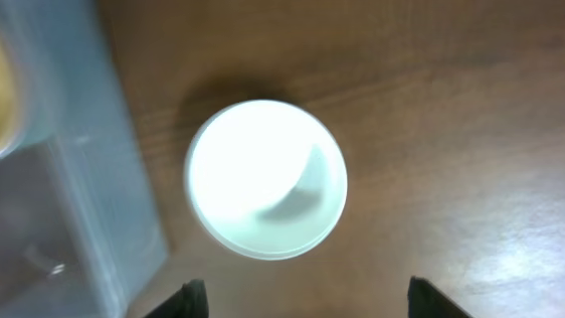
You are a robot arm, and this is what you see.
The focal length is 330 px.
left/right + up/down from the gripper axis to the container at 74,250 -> 0.236 m to the left; 0.137 m down
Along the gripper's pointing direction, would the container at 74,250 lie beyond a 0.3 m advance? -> no
